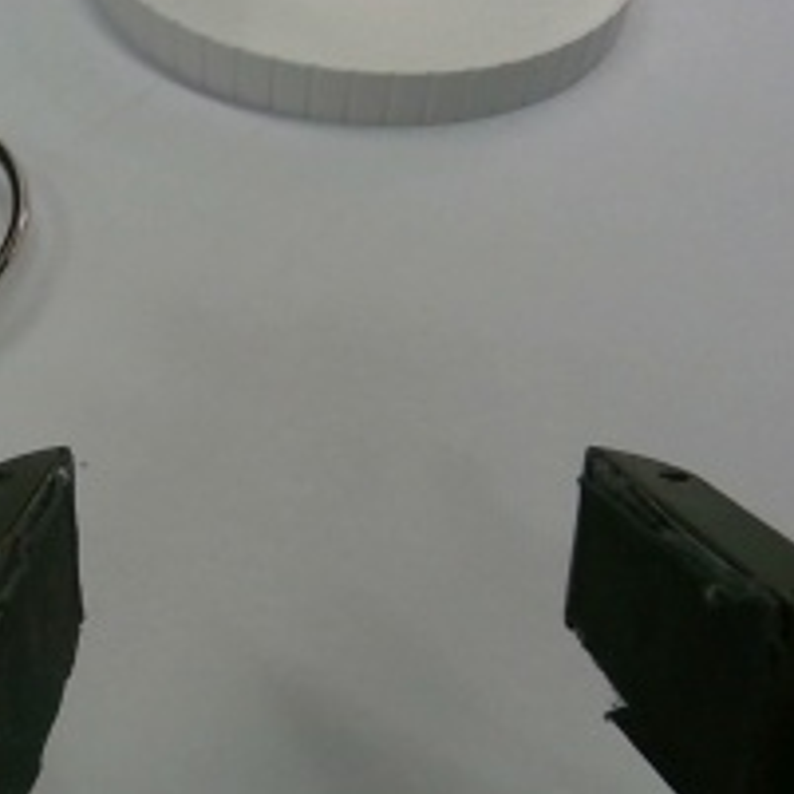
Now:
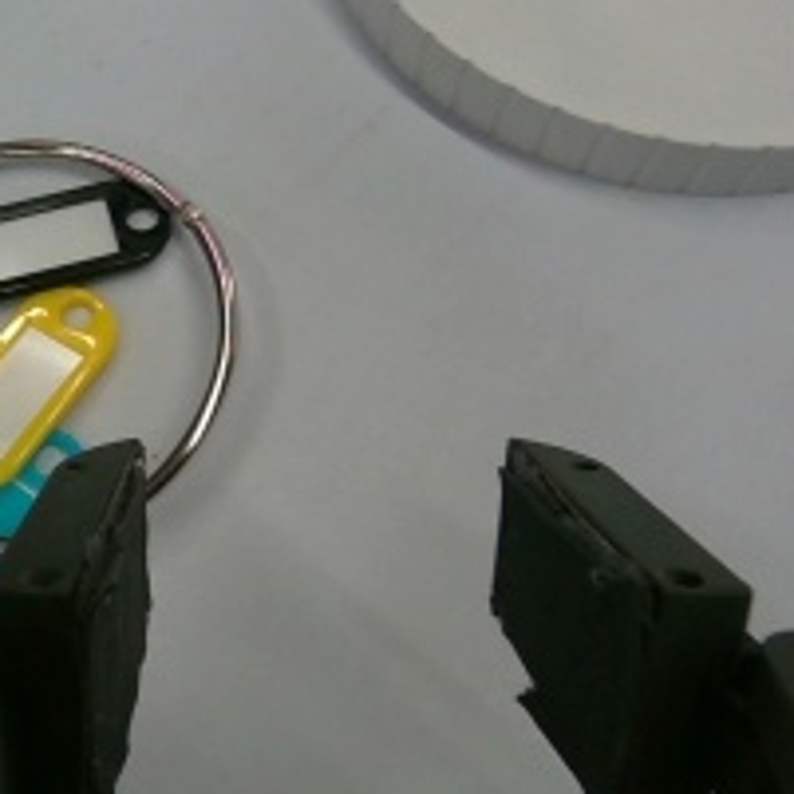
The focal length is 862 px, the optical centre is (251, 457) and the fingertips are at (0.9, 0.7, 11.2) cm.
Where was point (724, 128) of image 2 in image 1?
[396, 59]
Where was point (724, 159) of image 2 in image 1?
[405, 87]
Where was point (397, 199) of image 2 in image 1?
[163, 141]
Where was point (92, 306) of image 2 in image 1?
out of view
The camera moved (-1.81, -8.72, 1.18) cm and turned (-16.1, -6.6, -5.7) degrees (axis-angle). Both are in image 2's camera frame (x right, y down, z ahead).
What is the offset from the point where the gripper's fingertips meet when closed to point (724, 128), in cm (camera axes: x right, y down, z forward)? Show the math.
Same point in image 1: (396, 59)
Lens distortion: small
With the camera's turn undone = (396, 59) rotated by (16.1, 6.6, 5.7) degrees = (605, -283)
Shift in y = -283 - 128 = -411 px
Pixels from centre = -283 - 457 = -740 px
Depth = (focal length * move down - pixels from centre * move ahead) / shift = (862 * (-8.72) - (-740) * 1.18) / (-411) = (-7516.64 - (-873.2)) / (-411) = -6643.44 / (-411) = 16.2 cm
Right of the camera = (x - centre x) * depth / focal length = (724 - 251) * 16.2 / 862 = 8.9 cm
Down from the camera = (y - centre y) * depth / focal length = (128 - 457) * 16.2 / 862 = -6.2 cm
From the fingertips = (right, down, depth) - fingertips = (8.9, -6.2, 16.2) - (0.9, 0.7, 11.2) = (8.0, -6.9, 5.0) cm
Between the fingers? no
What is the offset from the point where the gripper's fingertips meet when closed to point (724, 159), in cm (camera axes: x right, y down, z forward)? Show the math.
Same point in image 1: (405, 87)
Lens distortion: small
With the camera's turn undone = (405, 87) rotated by (16.1, 6.6, 5.7) degrees = (609, -241)
Shift in y = -241 - 159 = -400 px
Pixels from centre = -241 - 457 = -698 px
Depth = (focal length * move down - pixels from centre * move ahead) / shift = (862 * (-8.72) - (-698) * 1.18) / (-400) = (-7516.64 - (-823.64)) / (-400) = -6693 / (-400) = 16.7 cm
Right of the camera = (x - centre x) * depth / focal length = (724 - 251) * 16.7 / 862 = 9.2 cm
Down from the camera = (y - centre y) * depth / focal length = (159 - 457) * 16.7 / 862 = -5.8 cm
From the fingertips = (right, down, depth) - fingertips = (9.2, -5.8, 16.7) - (0.9, 0.7, 11.2) = (8.3, -6.5, 5.5) cm
Between the fingers? no
